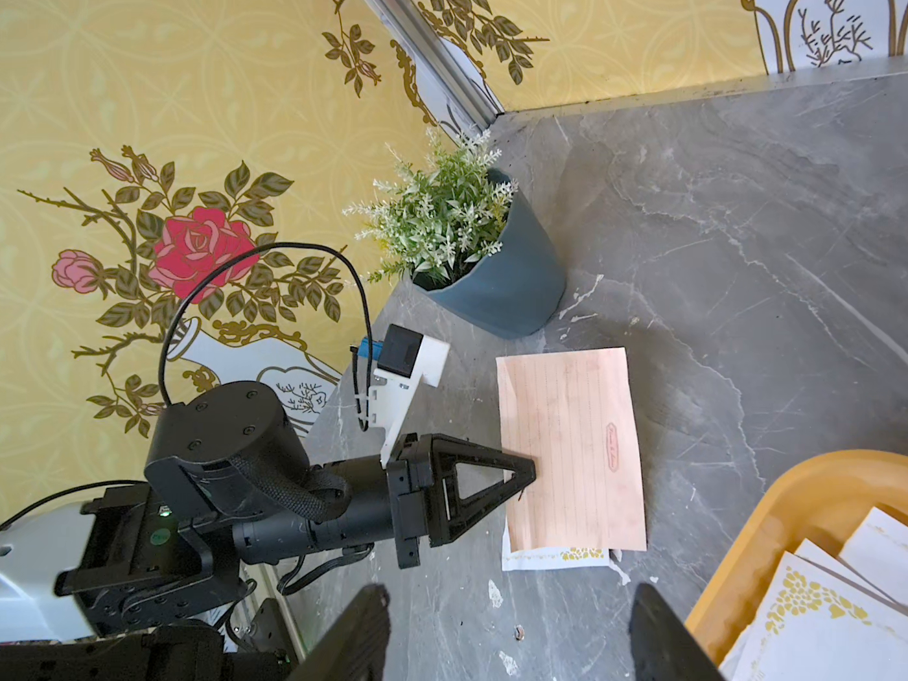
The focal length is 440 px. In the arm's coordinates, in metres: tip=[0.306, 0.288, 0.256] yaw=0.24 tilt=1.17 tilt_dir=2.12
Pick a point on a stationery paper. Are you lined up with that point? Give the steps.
Stationery paper: at (853, 675)
Where the gripper would land if lowered straight down: (736, 658)
Offset right in the picture ≈ 0.052 m
Offset up in the picture ≈ -0.008 m
Picture right, in the arm's axes = (cos(yaw), sin(yaw)) = (cos(0.24), sin(0.24)) = (0.971, 0.238)
Picture up, in the arm's axes = (-sin(yaw), cos(yaw)) = (-0.238, 0.971)
Move = offset right * picture right + offset up * picture up = 0.052 * (0.971, 0.238) + (-0.008) * (-0.238, 0.971) = (0.052, 0.005) m
New position = tip + move = (0.306, 0.288) + (0.052, 0.005) = (0.358, 0.293) m
Length of the move = sqrt(0.052^2 + 0.005^2) = 0.052 m
Lined up (within 0.02 m)? 0.052 >= 0.02, so no
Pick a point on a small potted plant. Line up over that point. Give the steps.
Small potted plant: at (455, 227)
Where the gripper would land if lowered straight down: (736, 658)
Offset right in the picture ≈ -0.110 m
Offset up in the picture ≈ 0.280 m
Picture right, in the arm's axes = (cos(yaw), sin(yaw)) = (cos(0.24), sin(0.24)) = (0.971, 0.238)
Picture up, in the arm's axes = (-sin(yaw), cos(yaw)) = (-0.238, 0.971)
Move = offset right * picture right + offset up * picture up = -0.110 * (0.971, 0.238) + 0.280 * (-0.238, 0.971) = (-0.173, 0.246) m
New position = tip + move = (0.306, 0.288) + (-0.173, 0.246) = (0.133, 0.534) m
Length of the move = sqrt((-0.173)^2 + 0.246^2) = 0.301 m
Already lined up (within 0.02 m)? 0.301 >= 0.02, so no
